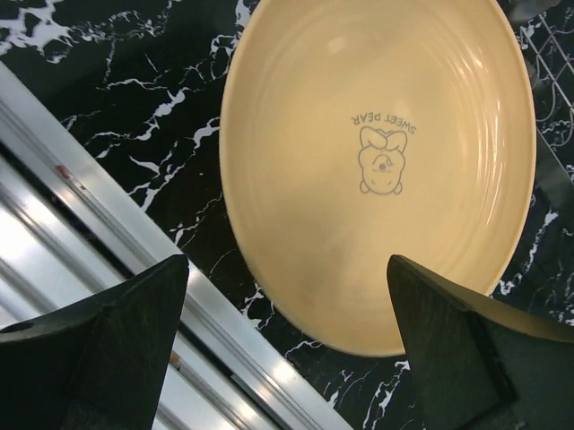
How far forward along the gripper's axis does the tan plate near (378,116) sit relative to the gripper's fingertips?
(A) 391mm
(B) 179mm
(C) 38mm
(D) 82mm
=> D
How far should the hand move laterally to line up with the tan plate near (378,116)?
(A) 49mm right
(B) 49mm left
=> A
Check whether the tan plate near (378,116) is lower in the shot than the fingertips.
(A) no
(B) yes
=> A
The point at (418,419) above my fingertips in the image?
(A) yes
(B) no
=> B
